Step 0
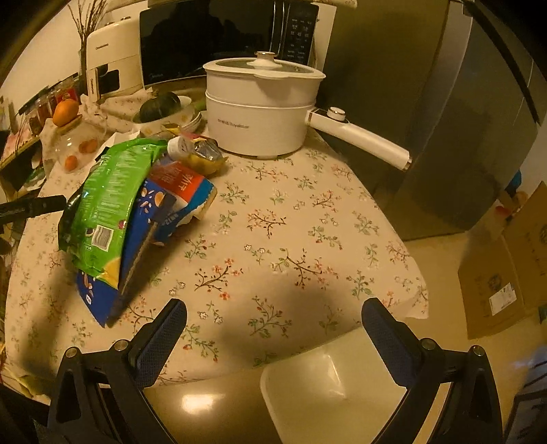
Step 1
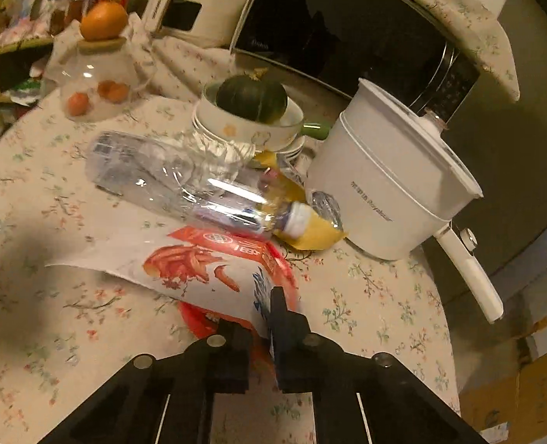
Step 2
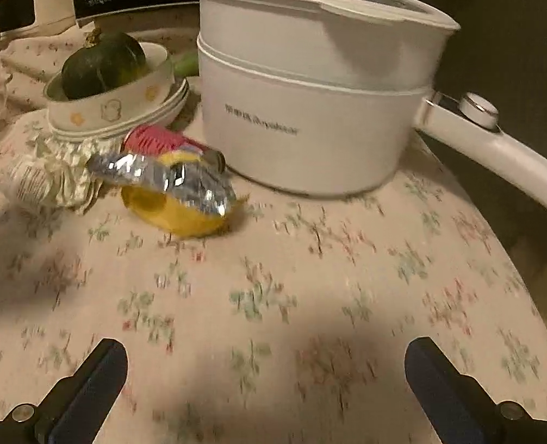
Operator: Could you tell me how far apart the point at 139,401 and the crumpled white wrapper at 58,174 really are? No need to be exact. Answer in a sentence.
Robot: I get 205 mm.
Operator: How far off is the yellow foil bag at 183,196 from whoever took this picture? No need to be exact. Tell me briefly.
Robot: About 229 mm from the camera.
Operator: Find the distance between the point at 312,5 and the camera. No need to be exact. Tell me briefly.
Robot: Close to 171 mm.
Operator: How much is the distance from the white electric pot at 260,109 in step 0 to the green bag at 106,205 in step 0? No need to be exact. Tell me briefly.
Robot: Just about 267 mm.
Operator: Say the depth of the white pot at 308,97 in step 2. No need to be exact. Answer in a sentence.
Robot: It's about 224 mm away.
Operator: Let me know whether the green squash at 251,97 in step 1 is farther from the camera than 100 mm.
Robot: Yes
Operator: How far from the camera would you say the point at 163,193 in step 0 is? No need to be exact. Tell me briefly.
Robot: 185 mm or so.
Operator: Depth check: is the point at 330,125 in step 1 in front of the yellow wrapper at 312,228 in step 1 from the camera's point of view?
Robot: No
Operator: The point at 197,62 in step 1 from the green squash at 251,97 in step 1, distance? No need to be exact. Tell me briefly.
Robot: 229 mm or so.
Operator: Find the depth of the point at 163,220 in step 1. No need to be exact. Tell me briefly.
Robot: Around 224 mm.
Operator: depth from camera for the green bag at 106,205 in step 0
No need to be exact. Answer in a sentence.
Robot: Its depth is about 176 mm.
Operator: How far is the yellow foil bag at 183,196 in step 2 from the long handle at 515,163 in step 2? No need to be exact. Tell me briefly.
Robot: 272 mm
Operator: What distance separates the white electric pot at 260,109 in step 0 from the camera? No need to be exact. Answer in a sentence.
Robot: Its depth is about 295 mm.
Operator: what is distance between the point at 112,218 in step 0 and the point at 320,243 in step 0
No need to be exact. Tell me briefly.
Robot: Just about 264 mm.
